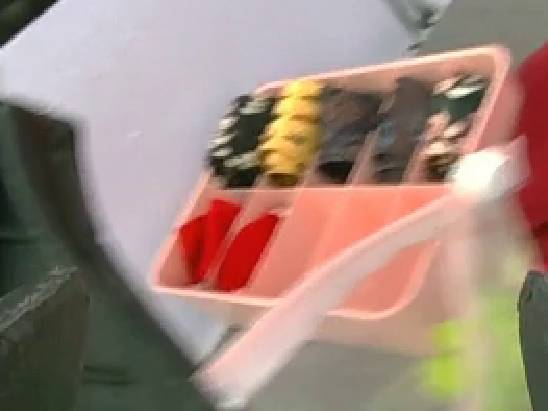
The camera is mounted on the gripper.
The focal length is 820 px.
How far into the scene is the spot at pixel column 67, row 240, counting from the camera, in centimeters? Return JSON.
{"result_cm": 23.6}

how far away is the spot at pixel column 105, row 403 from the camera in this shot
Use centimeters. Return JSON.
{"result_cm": 23.4}

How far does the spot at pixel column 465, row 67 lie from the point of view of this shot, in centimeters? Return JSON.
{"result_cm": 62.2}

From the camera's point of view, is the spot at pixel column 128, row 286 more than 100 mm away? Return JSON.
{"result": true}

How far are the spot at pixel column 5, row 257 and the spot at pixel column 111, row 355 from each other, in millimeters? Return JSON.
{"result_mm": 42}

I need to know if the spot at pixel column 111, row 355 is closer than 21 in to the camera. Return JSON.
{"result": true}

